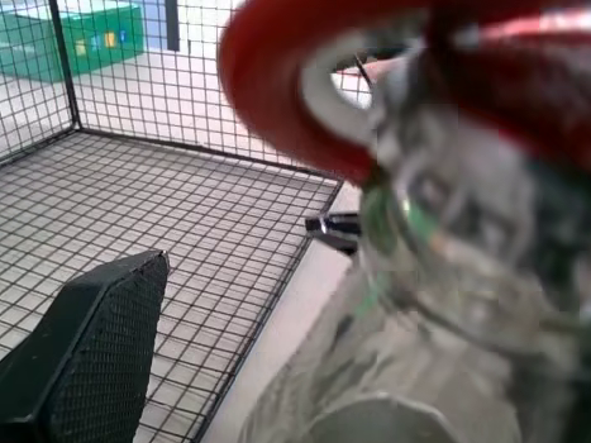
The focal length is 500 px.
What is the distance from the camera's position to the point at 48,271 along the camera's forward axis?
0.288 meters

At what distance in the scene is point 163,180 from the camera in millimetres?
395

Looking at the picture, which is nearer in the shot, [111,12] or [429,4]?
[429,4]

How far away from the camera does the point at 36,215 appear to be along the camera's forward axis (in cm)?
33.7

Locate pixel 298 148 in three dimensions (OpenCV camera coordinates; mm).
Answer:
(0, -9, 63)

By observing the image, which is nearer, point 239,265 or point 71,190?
point 239,265

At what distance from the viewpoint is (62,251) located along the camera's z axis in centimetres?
30.5

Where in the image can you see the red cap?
(551, 66)

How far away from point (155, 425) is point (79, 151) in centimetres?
29.8

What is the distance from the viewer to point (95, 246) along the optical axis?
31.1 centimetres

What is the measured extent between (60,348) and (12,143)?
0.435 m

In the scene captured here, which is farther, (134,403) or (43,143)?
(43,143)

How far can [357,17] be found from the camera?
1.90 inches

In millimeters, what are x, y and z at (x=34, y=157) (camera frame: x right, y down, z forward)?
(-216, -53, 412)

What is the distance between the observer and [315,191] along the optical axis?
15.37 inches

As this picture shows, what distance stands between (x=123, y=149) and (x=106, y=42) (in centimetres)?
27.6

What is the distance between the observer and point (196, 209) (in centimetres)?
35.8
